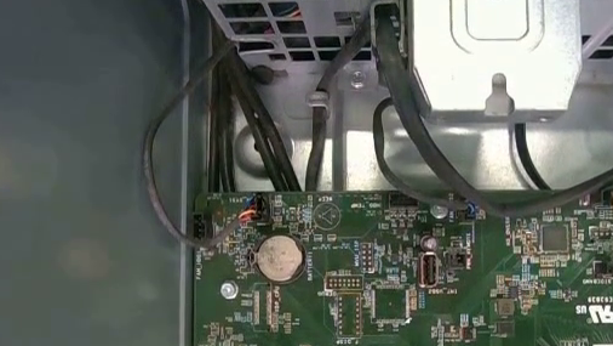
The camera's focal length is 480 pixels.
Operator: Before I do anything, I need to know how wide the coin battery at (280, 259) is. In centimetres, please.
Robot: ~2.2cm
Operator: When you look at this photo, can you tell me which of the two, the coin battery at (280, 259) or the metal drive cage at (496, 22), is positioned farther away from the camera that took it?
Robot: The coin battery
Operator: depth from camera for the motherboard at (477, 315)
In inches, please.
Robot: ~8.4in
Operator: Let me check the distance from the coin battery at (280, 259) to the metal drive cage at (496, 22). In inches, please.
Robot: ~5.0in
